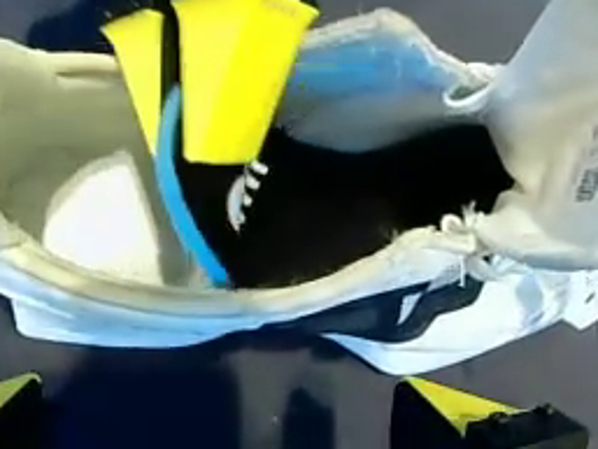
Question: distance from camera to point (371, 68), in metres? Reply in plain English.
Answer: Point (371, 68) has a depth from the camera of 0.120 m.

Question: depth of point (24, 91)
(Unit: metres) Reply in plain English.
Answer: Looking through the camera, point (24, 91) is about 0.102 m away.

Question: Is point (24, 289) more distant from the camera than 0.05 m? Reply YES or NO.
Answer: YES

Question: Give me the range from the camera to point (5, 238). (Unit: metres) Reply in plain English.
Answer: The camera sees point (5, 238) at a depth of 0.092 m.

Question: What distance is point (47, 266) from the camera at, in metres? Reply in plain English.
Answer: The depth of point (47, 266) is 0.099 m.

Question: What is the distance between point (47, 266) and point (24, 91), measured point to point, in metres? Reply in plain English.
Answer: distance from point (47, 266) to point (24, 91) is roughly 0.044 m

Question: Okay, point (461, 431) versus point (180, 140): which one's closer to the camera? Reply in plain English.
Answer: Comparing how far point (461, 431) and point (180, 140) are from the camera, the nearer is point (461, 431).

